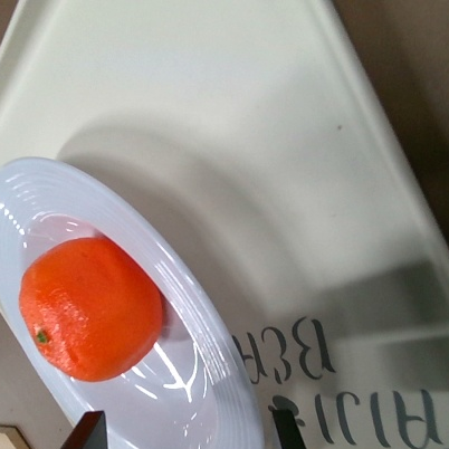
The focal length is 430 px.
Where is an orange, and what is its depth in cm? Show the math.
Location: (88, 304)
Edge pixels: (44, 252), (134, 365)
Span in pixels = √((134 − 44)² + (365 − 252)²) = 144 px
Real span ≈ 7.1 cm
Depth = focal length × real span / span in pixels = 430 × 7.1 / 144 = 21.2 cm
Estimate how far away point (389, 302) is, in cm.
15.5
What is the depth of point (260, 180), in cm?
16.7
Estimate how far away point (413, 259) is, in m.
0.142
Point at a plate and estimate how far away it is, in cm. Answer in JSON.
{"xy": [185, 436], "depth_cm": 26.7}
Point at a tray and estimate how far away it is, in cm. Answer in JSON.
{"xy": [228, 116], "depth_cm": 16.3}
